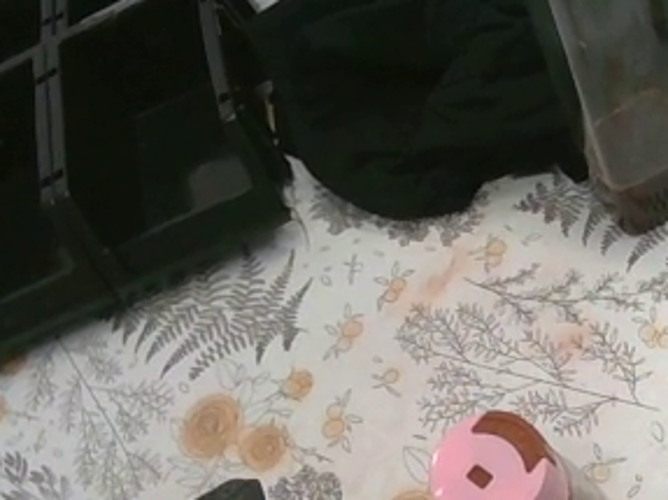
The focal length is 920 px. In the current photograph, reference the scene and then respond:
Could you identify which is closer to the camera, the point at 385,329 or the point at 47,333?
the point at 385,329

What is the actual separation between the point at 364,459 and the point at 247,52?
27.4 centimetres

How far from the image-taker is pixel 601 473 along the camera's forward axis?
1.356 feet

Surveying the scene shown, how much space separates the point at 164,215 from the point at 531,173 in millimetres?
249

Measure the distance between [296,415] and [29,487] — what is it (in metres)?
0.179

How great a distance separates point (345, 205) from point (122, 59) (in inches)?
7.79

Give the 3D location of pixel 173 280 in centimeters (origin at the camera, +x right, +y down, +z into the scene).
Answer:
(-10.0, 2.1, 61.4)

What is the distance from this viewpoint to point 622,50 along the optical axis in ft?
1.235

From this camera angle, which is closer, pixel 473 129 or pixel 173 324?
pixel 473 129

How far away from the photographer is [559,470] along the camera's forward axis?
1.066 ft

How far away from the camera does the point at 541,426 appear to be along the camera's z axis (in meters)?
0.441

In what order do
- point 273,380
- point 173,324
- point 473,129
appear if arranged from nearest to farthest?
point 473,129
point 273,380
point 173,324

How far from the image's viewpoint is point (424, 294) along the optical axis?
0.518 metres

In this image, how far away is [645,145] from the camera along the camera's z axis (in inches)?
16.58

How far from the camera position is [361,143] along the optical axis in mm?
569

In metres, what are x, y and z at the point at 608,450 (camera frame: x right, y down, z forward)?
(0.131, 0.095, 0.418)

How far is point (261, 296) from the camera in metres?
0.573

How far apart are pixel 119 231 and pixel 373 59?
0.624 ft

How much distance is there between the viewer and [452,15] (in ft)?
1.745

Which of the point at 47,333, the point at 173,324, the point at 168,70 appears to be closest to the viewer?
the point at 173,324

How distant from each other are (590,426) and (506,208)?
0.148 m

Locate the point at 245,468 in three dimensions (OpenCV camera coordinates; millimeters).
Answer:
(-48, 121, 509)

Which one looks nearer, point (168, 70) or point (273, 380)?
point (273, 380)
